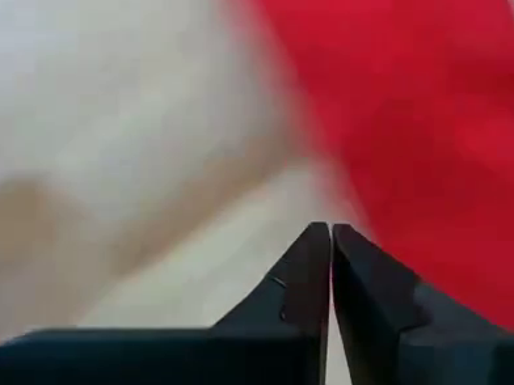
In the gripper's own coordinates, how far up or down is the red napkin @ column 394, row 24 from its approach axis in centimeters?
up by 5.3
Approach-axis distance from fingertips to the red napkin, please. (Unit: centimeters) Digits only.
2.4
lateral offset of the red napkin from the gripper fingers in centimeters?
right by 1.8
